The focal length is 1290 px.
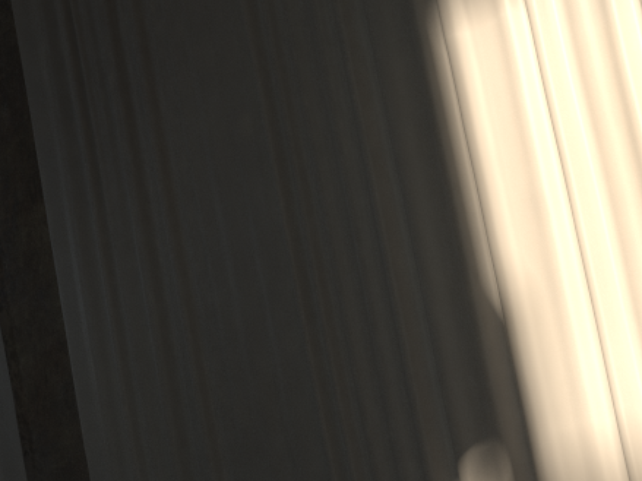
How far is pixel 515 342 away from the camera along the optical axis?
7.53m

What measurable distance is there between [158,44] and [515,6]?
10.2ft

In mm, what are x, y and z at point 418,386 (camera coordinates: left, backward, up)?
(-613, -8011, -911)

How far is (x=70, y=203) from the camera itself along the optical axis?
411 inches

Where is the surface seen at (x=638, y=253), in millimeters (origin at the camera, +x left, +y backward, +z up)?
(-1720, -7123, -82)

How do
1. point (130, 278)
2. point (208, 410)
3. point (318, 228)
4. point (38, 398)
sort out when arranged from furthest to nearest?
point (38, 398), point (130, 278), point (208, 410), point (318, 228)

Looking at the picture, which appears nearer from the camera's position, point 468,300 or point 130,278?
point 468,300

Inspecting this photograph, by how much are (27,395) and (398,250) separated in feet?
14.3

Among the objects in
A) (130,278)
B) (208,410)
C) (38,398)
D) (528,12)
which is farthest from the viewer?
(38,398)

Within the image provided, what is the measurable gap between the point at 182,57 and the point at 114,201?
4.11 ft

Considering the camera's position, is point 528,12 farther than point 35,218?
No

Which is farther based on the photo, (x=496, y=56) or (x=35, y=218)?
(x=35, y=218)

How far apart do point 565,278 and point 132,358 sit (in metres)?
3.87

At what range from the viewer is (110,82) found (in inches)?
399

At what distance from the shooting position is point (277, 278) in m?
8.90

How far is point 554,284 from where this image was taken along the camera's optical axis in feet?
24.4

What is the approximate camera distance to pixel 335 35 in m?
8.71

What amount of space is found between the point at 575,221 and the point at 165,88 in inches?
145

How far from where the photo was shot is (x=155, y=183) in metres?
9.84

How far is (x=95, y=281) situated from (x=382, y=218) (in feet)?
9.90

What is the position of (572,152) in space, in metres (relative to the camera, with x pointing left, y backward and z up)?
(-1.40, -7.38, 0.47)

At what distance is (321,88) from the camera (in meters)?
8.75

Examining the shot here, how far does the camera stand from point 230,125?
9.30 metres
